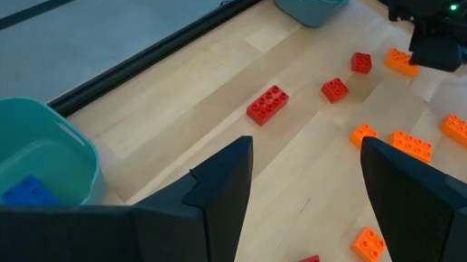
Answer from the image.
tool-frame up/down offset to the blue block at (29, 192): Down 14.3cm.
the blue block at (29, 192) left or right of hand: Left.
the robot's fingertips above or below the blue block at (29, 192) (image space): Above.
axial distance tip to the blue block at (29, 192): 16.3cm.
